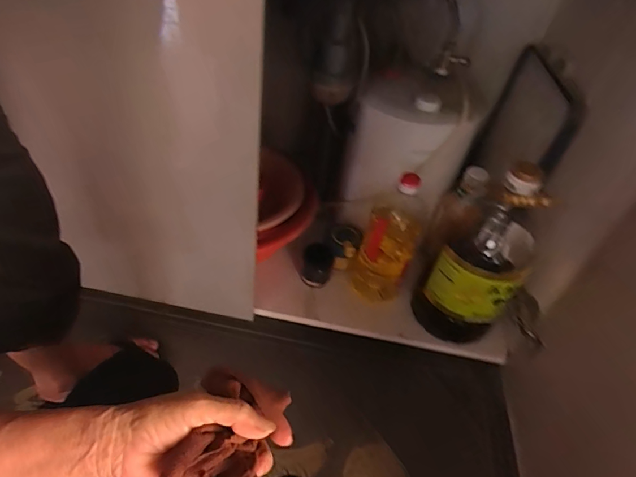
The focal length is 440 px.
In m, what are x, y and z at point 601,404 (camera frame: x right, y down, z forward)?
(0.450, 0.266, 0.746)

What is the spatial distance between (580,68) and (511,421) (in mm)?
640

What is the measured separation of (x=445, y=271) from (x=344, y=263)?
0.24m

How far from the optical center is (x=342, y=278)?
91.6 cm

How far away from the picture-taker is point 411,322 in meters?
0.87

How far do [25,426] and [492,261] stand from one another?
0.63 meters

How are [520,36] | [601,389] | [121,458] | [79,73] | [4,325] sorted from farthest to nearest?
[520,36], [601,389], [4,325], [79,73], [121,458]

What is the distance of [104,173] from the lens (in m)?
0.64

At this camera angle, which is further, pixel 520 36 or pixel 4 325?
pixel 520 36

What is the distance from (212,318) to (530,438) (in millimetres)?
619

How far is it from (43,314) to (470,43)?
1029 millimetres

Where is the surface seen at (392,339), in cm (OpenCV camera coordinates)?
(14.1, 19.5, 86.5)

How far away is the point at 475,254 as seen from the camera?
2.350ft

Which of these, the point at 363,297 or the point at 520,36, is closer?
the point at 363,297

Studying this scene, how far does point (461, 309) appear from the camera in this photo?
77.9 centimetres

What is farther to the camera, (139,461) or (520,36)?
(520,36)

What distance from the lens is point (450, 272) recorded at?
74.6 cm

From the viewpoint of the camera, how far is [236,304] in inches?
33.11

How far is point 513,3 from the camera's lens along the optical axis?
0.97 metres

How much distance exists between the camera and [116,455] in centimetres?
28.8

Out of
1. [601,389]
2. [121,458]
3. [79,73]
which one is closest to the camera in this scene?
[121,458]

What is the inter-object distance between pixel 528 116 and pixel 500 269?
1.226 ft

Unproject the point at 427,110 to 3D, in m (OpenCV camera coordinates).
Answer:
(0.193, -0.229, 0.803)
